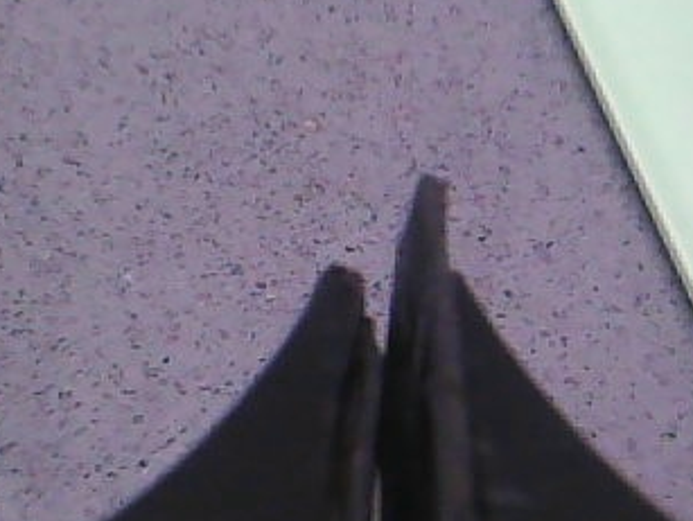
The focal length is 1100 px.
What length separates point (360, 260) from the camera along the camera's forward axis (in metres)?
0.359

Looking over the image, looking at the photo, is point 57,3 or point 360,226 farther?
point 57,3

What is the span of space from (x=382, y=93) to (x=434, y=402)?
1.049ft

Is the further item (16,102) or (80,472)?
(16,102)

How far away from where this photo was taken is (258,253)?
35.9 cm

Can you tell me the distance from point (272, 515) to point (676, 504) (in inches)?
10.37

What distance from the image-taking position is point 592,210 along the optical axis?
1.237 feet

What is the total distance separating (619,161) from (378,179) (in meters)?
0.088

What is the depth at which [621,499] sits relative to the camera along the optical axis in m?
0.079

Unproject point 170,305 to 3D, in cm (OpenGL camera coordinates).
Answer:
(-5.3, -1.3, -34.6)

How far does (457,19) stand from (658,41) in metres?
0.081

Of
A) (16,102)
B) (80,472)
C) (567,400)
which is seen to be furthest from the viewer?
(16,102)

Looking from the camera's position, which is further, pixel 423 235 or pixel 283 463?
pixel 423 235

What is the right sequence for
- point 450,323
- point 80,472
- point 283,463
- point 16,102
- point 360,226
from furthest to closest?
point 16,102, point 360,226, point 80,472, point 450,323, point 283,463

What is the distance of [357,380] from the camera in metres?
0.106

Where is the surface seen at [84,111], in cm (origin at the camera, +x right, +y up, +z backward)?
(-9.2, 5.2, -39.2)

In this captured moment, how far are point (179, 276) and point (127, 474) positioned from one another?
65 millimetres

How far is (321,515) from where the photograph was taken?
7.5 centimetres

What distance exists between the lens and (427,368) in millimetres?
102

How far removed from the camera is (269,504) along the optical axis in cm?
7.7

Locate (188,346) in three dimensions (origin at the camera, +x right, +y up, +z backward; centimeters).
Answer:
(-4.6, -2.5, -33.7)

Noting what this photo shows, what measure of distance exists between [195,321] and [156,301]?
14 millimetres

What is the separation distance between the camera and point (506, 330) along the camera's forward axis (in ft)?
1.136
